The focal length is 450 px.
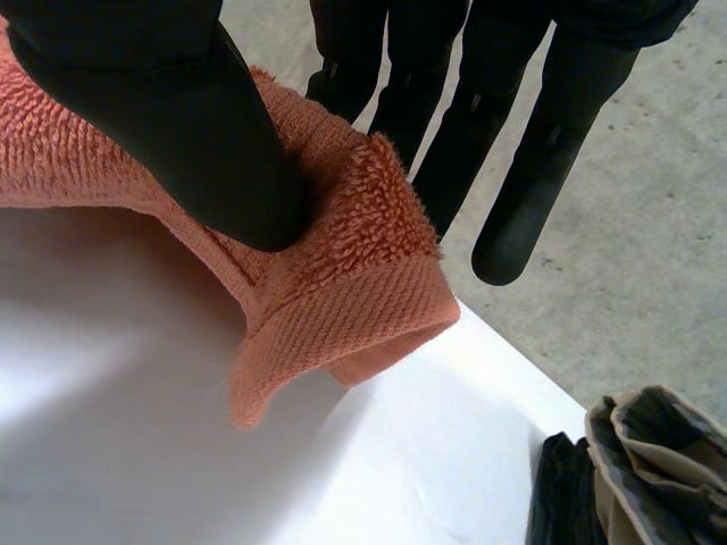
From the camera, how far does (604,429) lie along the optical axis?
0.285 metres

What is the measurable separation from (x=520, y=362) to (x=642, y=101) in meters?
0.319

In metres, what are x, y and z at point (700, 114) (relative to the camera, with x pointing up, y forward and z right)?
(0.162, 0.463, 0.356)

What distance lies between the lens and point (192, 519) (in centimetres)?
15.1

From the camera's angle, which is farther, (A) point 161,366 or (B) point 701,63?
(B) point 701,63

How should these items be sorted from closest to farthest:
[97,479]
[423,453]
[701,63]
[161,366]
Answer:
[97,479] < [161,366] < [423,453] < [701,63]

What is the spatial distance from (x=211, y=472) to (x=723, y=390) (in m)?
0.607

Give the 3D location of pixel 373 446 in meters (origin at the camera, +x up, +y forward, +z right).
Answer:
(-0.095, 0.238, 0.007)

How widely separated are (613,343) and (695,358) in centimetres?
8.9

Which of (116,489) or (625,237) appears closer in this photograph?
(116,489)

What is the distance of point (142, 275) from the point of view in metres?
0.221

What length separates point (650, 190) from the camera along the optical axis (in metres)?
0.494

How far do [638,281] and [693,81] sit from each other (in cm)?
21.8

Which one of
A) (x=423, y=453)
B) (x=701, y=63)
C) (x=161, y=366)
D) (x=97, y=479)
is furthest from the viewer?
(x=701, y=63)

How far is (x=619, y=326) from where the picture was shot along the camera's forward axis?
1.764ft

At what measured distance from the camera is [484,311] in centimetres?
57.9

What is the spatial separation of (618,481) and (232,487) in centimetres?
20.0

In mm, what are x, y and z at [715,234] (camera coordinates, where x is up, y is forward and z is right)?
(38, 484, 389)

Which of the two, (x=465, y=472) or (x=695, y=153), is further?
(x=695, y=153)

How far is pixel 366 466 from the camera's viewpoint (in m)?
0.223

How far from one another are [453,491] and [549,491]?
9.0cm

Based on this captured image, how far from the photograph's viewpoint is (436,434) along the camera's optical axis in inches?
11.20

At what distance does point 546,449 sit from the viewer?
35.1 centimetres
